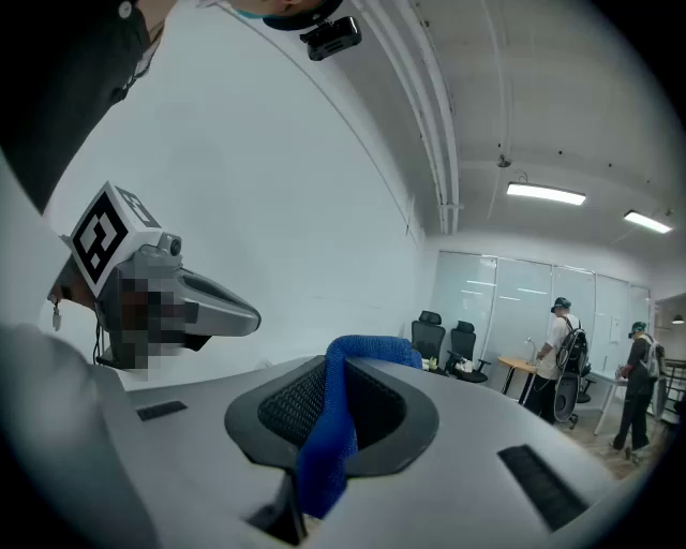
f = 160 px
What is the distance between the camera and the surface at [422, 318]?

Roughly 228 cm from the viewpoint.

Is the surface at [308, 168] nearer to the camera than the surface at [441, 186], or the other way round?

Pretty sure it's the surface at [308, 168].

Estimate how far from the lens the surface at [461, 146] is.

175 cm.

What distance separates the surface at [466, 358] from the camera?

The surface at [466, 358] sits about 207 cm away.

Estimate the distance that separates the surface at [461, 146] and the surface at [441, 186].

Looks like 99 cm.

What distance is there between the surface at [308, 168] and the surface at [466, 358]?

317 cm or so.

